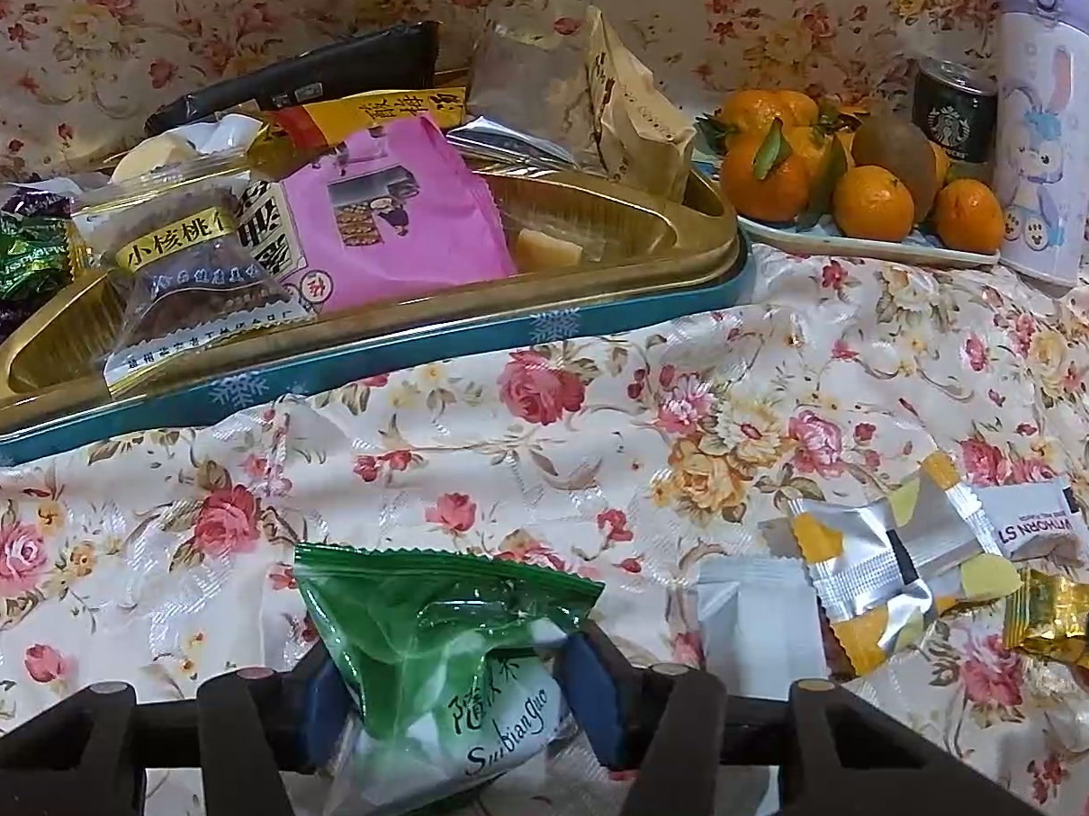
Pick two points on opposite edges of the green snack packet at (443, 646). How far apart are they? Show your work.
Physical span ≈ 5.0 cm
Opposite edges: (434, 800), (449, 553)
Span in the image = √((449 − 434)² + (800 − 553)²) = 247 px
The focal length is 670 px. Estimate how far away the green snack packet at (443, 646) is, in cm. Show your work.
Depth = focal length × physical span ÷ span in the image = 670 × 5.0 ÷ 247 = 13.6 cm
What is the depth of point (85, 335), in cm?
19.7
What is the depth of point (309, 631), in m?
0.167
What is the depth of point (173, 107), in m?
0.250
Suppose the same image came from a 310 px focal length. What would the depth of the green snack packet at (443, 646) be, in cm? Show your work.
Depth = focal length × physical span ÷ span in the image = 310 × 5.0 ÷ 247 = 6.3 cm
